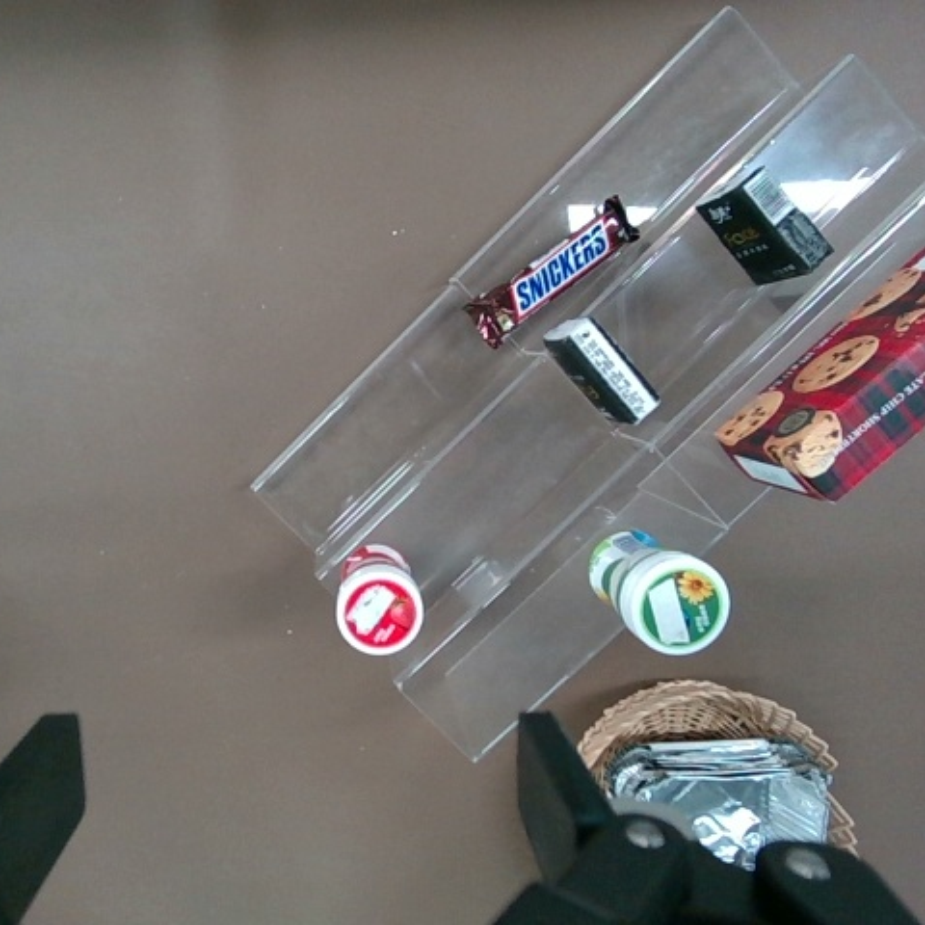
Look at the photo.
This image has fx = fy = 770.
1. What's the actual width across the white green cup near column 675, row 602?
About 1.9 in across.
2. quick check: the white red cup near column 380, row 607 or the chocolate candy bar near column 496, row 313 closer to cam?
I'd say the white red cup.
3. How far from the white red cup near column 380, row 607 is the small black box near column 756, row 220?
approx 12.6 in
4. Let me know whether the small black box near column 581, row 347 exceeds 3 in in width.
No
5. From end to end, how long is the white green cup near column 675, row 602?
It's about 3.3 in long.
